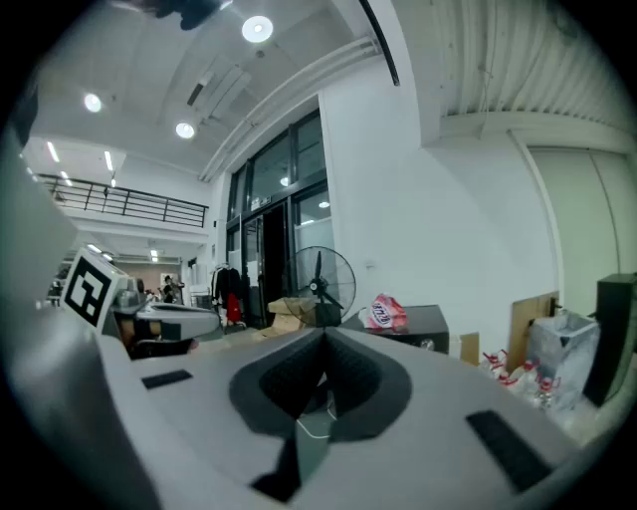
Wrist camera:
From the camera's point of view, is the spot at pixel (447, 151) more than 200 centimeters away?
No
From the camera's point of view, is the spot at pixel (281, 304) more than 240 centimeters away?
No
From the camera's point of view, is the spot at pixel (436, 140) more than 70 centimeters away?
Yes
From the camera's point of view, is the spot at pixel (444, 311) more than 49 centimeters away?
Yes
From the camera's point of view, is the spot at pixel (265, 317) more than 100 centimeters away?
Yes
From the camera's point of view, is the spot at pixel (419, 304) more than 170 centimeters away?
No
